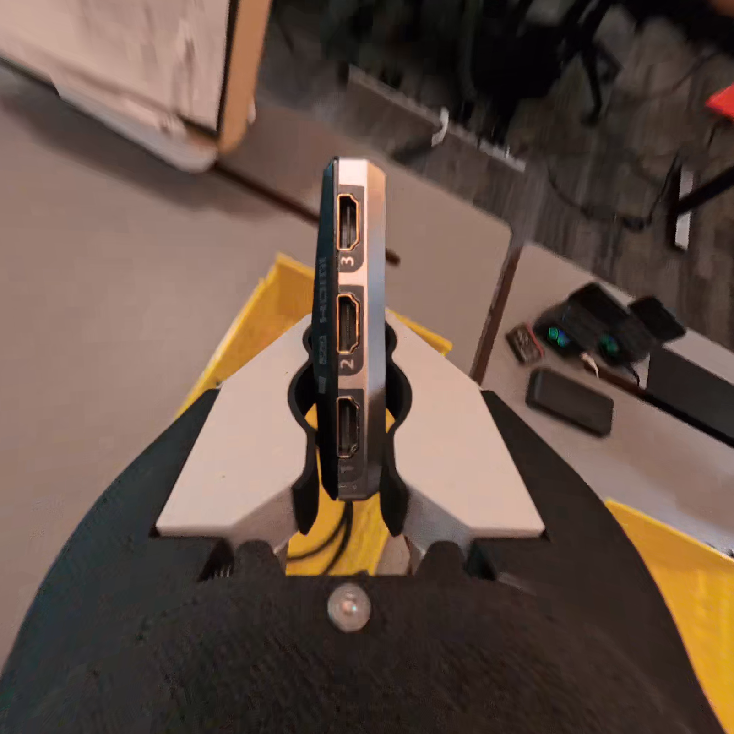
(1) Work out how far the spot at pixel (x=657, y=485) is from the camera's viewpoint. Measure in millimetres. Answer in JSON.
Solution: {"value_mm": 578}
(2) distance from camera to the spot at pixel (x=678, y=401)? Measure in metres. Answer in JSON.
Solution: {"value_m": 0.63}
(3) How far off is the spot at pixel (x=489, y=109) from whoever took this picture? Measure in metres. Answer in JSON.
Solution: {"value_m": 1.71}
